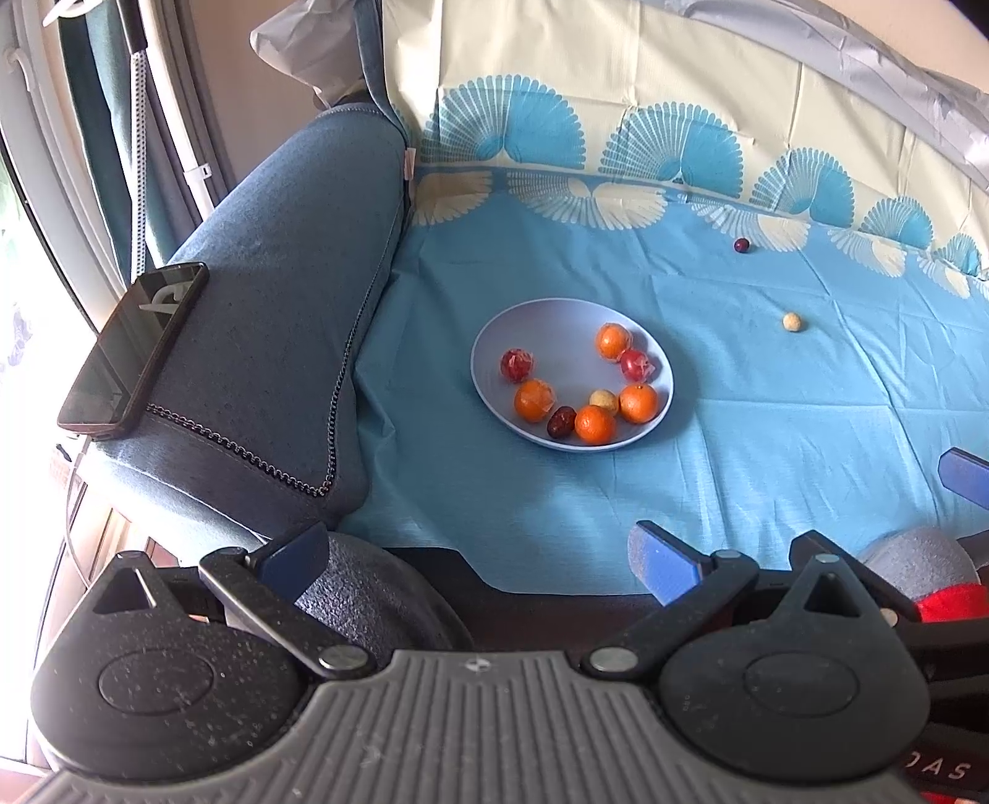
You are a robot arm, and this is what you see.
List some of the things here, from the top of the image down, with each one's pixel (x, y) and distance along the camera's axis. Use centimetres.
1. light purple plate: [560, 333]; 48.2 cm
2. orange fruit: [612, 339]; 44.6 cm
3. red wrapped candy: [516, 365]; 43.1 cm
4. red wrapped candy: [635, 365]; 43.2 cm
5. black smartphone: [109, 394]; 22.3 cm
6. orange fruit: [534, 398]; 39.9 cm
7. orange fruit: [639, 403]; 39.9 cm
8. dark red berry: [560, 424]; 39.7 cm
9. orange fruit: [594, 425]; 38.1 cm
10. blue sofa armrest: [247, 436]; 26.4 cm

